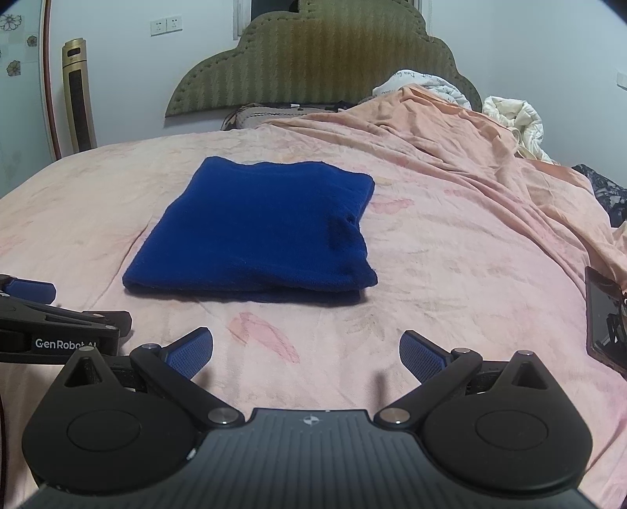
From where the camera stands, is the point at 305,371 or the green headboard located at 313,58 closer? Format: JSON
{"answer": "point at 305,371"}
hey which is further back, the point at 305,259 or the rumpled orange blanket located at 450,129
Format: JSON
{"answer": "rumpled orange blanket located at 450,129"}
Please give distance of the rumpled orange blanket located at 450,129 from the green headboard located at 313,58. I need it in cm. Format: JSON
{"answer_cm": 108}
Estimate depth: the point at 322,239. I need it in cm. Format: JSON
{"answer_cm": 26}
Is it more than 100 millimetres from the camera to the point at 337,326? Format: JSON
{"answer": true}
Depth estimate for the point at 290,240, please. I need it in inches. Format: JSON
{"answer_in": 10}
